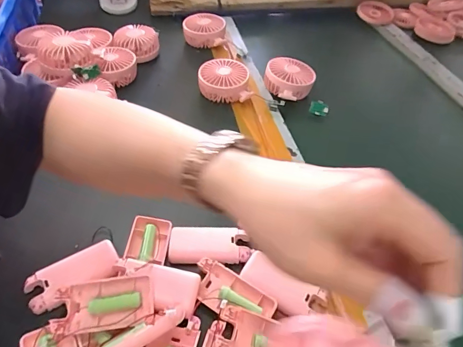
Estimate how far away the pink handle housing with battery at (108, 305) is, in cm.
36.1
